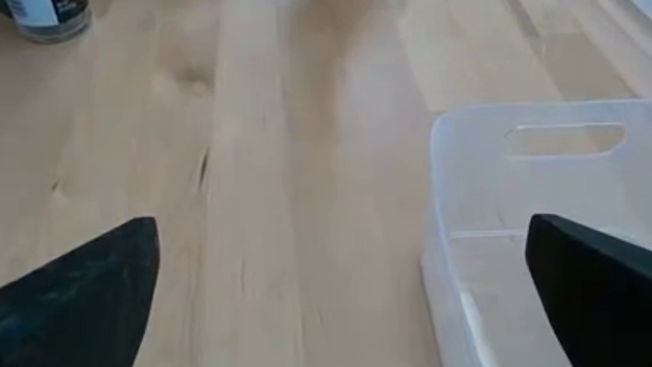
pixel (x=577, y=290) depth value (meters) ... 0.096
pixel (x=496, y=44) depth value (meters) ... 0.416
pixel (x=635, y=120) depth value (meters) ... 0.362
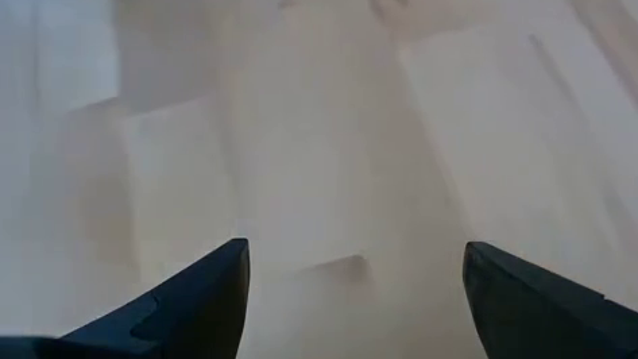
pixel (x=188, y=280) depth value (meters) ... 0.079
pixel (x=524, y=219) depth value (meters) ... 0.187
pixel (x=556, y=255) depth value (meters) ... 0.180
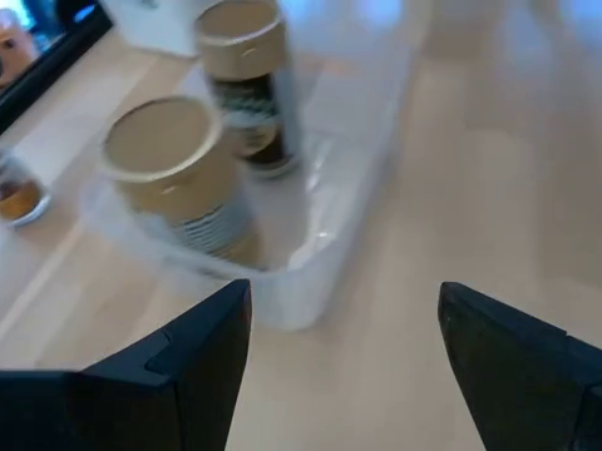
pixel (x=48, y=144) depth value (meters) ... 0.384
pixel (x=262, y=317) depth value (meters) ... 0.251
pixel (x=329, y=82) depth value (meters) ... 0.393
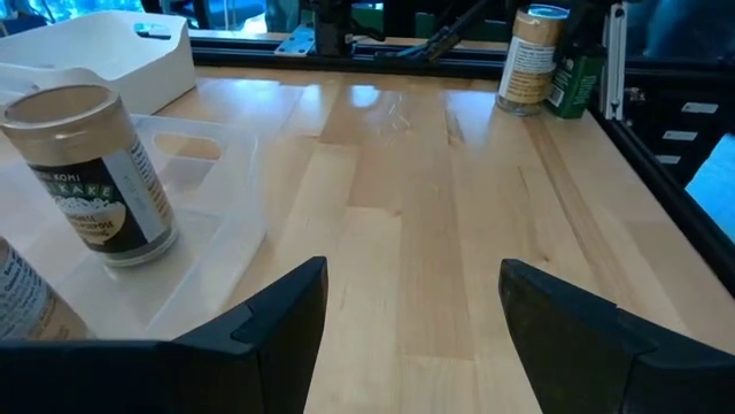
pixel (x=443, y=35) depth value (meters) ... 0.530
pixel (x=57, y=47) depth value (meters) ... 0.450
pixel (x=539, y=251) depth value (meters) ... 0.292
